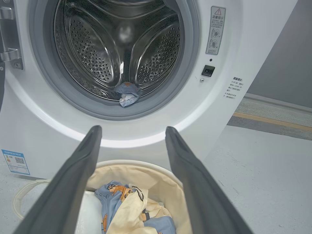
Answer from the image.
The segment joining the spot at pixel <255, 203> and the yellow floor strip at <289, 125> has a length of 0.90 m.
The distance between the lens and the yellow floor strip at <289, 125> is 1.30 m.
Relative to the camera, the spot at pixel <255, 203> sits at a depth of 0.71 m.
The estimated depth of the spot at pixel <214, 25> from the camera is 0.30 m.
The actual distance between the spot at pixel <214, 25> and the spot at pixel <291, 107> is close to 1.79 m.
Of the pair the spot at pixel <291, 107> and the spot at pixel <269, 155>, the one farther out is the spot at pixel <291, 107>.
